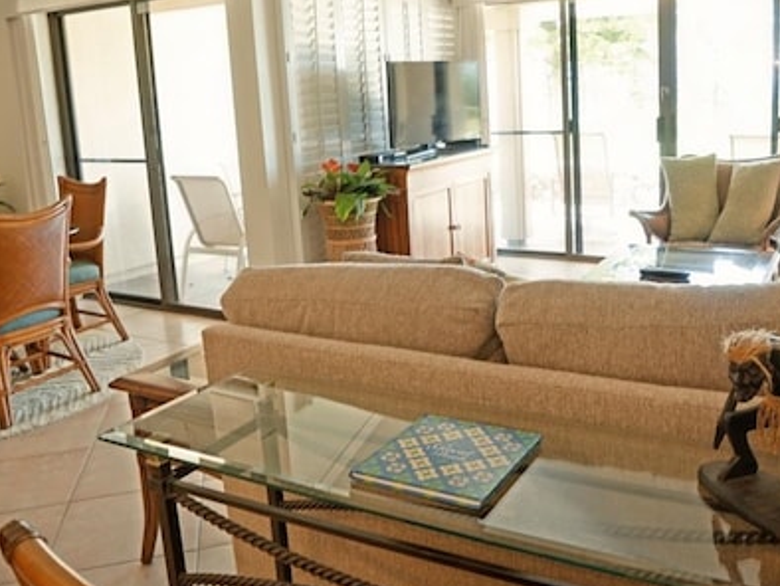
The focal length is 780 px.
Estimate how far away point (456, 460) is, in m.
1.32
